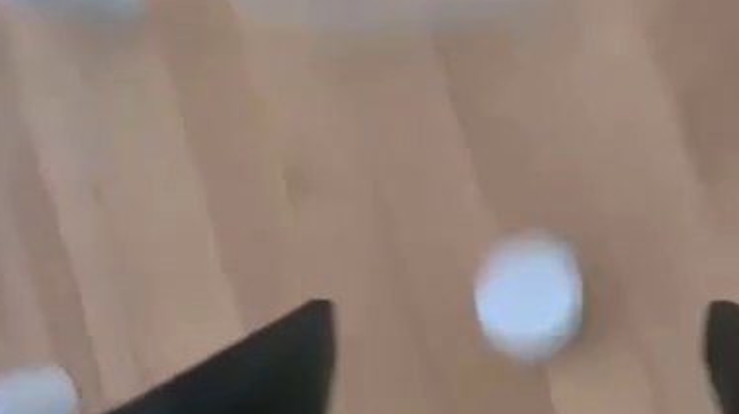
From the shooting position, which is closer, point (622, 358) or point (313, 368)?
point (313, 368)

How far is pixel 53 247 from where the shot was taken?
38.6 cm

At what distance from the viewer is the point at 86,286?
379 millimetres

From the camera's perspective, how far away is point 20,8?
1.289 ft

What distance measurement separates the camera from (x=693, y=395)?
0.26m

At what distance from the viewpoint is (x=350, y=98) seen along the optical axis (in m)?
0.32

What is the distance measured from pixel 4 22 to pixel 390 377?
30.3 cm

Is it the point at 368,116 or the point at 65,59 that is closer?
the point at 368,116

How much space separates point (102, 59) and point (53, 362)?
6.89 inches

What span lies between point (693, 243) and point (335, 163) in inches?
6.85

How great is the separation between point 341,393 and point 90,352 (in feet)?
0.50

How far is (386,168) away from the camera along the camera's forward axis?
31.3 centimetres

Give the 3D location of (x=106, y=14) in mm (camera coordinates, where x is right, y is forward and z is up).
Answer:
(-141, 368, 105)

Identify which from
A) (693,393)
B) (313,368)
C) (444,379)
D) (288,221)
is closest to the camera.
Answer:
(313,368)

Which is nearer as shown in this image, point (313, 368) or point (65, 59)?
point (313, 368)

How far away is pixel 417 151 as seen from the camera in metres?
0.31

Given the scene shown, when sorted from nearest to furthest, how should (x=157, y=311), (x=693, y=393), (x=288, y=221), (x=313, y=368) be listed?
1. (x=313, y=368)
2. (x=693, y=393)
3. (x=288, y=221)
4. (x=157, y=311)

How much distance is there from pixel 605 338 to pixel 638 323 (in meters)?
0.02

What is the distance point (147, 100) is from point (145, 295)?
0.11 meters

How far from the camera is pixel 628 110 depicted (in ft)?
0.89

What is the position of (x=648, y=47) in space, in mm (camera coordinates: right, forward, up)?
(124, 268, 71)

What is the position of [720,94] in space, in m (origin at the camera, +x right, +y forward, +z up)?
(0.153, 0.257, 0.049)

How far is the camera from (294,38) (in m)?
0.33
